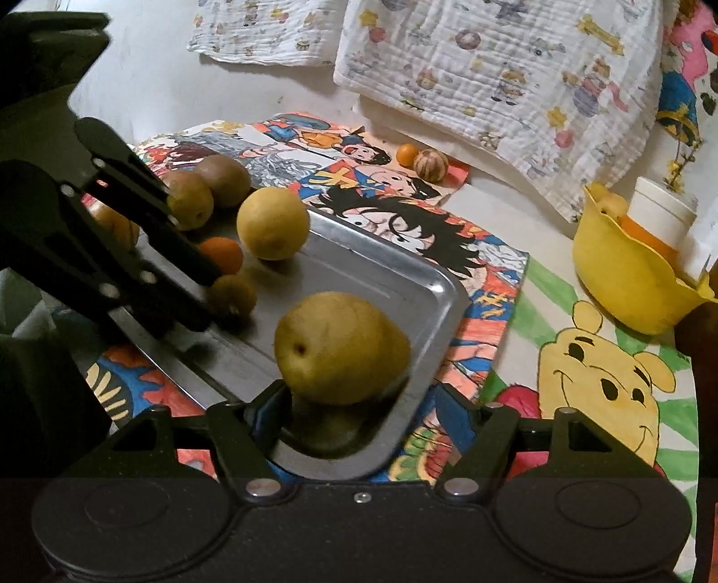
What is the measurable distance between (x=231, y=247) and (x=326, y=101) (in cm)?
47.2

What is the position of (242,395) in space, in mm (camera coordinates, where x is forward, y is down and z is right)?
(165, 54, -62)

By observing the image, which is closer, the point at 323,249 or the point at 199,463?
the point at 199,463

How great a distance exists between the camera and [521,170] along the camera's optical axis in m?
0.410

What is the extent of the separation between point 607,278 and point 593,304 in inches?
1.75

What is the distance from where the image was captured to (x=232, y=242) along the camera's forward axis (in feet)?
0.729

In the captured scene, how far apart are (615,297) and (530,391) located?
17.8 centimetres

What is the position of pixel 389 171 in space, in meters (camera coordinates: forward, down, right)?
(0.462, -0.172, 0.044)

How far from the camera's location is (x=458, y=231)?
0.354 meters

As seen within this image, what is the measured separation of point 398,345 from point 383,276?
131mm

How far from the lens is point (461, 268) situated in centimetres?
30.5

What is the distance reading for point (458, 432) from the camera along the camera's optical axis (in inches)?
4.08

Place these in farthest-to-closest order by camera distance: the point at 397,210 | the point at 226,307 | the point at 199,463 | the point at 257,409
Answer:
the point at 397,210
the point at 226,307
the point at 199,463
the point at 257,409

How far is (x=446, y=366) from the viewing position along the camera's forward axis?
0.195 m

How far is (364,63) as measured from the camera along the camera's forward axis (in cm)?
42.0

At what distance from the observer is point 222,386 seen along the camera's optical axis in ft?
0.545

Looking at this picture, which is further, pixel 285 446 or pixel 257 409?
pixel 285 446

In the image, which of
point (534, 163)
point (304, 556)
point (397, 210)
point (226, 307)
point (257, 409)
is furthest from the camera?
point (534, 163)

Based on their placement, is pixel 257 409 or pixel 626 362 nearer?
pixel 257 409

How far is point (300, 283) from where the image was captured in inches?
9.62

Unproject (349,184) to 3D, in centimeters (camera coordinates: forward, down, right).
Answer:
(39.2, -12.9, -1.2)

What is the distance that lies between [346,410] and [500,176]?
17.03 inches

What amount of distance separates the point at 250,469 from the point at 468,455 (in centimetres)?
4.6
